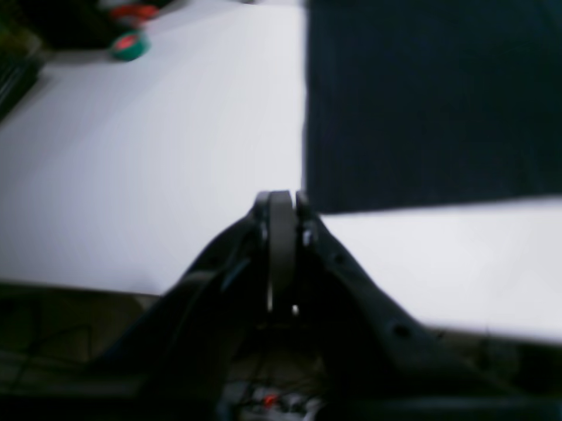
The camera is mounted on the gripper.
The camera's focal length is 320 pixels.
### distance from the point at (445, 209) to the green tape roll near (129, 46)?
about 0.483 m

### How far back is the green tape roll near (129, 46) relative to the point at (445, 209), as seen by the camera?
about 0.215 m

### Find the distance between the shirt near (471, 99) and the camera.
about 0.305 m

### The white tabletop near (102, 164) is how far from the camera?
about 0.358 m

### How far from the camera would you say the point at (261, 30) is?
about 0.433 m

